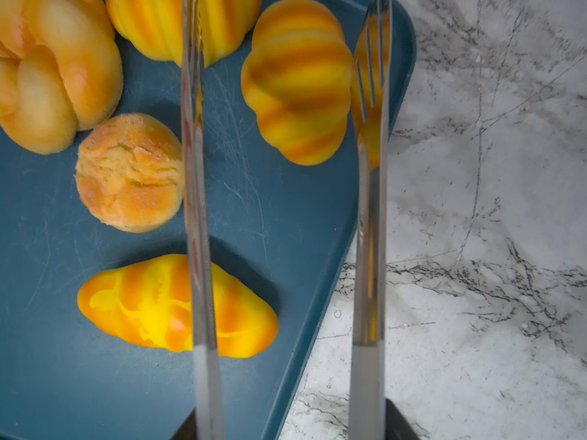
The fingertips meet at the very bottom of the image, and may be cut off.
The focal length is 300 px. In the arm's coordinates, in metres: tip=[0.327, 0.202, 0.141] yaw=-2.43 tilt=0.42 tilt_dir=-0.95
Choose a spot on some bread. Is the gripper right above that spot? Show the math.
Bread: pixel (40, 71)
Going straight down, the gripper lands at: (286, 318)
Offset right in the image: about -0.142 m
Offset up in the image: about 0.143 m
Image right, in the arm's axes = (cos(yaw), sin(yaw)) = (cos(-2.43), sin(-2.43)) = (-0.757, -0.653)
Image up, in the arm's axes = (-sin(yaw), cos(yaw)) = (0.653, -0.757)
Move = offset right * image right + offset up * image up = -0.142 * (-0.757, -0.653) + 0.143 * (0.653, -0.757) = (0.201, -0.016) m
New position = tip + move = (0.327, 0.202) + (0.201, -0.016) = (0.528, 0.186) m
Length of the move = sqrt(0.201^2 + (-0.016)^2) = 0.202 m
Lined up (within 0.02 m)? 0.202 >= 0.02, so no
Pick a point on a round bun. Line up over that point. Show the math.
Round bun: pixel (131, 179)
Going straight down, the gripper lands at: (286, 318)
Offset right in the image: about -0.091 m
Offset up in the image: about 0.085 m
Image right, in the arm's axes = (cos(yaw), sin(yaw)) = (cos(-2.43), sin(-2.43)) = (-0.757, -0.653)
Image up, in the arm's axes = (-sin(yaw), cos(yaw)) = (0.653, -0.757)
Move = offset right * image right + offset up * image up = -0.091 * (-0.757, -0.653) + 0.085 * (0.653, -0.757) = (0.124, -0.005) m
New position = tip + move = (0.327, 0.202) + (0.124, -0.005) = (0.451, 0.197) m
Length of the move = sqrt(0.124^2 + (-0.005)^2) = 0.124 m
Lined up already (within 0.02 m)? 0.124 >= 0.02, so no
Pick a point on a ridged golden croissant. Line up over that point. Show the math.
Ridged golden croissant: pixel (145, 18)
Going straight down, the gripper lands at: (286, 318)
Offset right in the image: about -0.081 m
Offset up in the image: about 0.169 m
Image right, in the arm's axes = (cos(yaw), sin(yaw)) = (cos(-2.43), sin(-2.43)) = (-0.757, -0.653)
Image up, in the arm's axes = (-sin(yaw), cos(yaw)) = (0.653, -0.757)
Move = offset right * image right + offset up * image up = -0.081 * (-0.757, -0.653) + 0.169 * (0.653, -0.757) = (0.172, -0.075) m
New position = tip + move = (0.327, 0.202) + (0.172, -0.075) = (0.499, 0.127) m
Length of the move = sqrt(0.172^2 + (-0.075)^2) = 0.188 m
Lined up already (within 0.02 m)? 0.188 >= 0.02, so no
